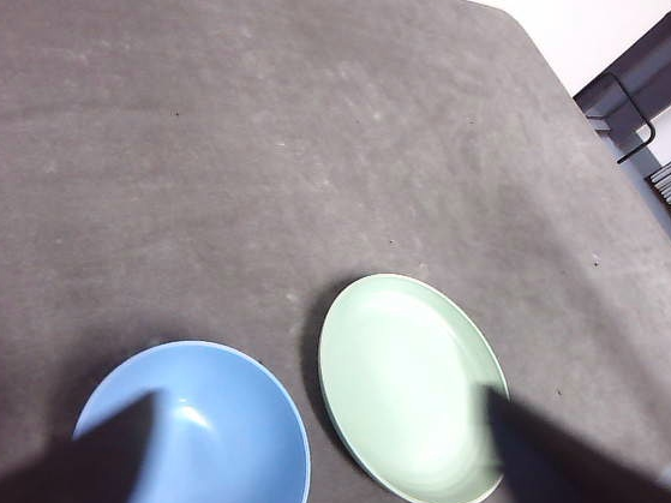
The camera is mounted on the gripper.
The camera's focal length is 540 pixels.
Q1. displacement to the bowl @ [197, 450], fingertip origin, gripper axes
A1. Left 8.1 centimeters, down 16.0 centimeters, forward 18.2 centimeters.

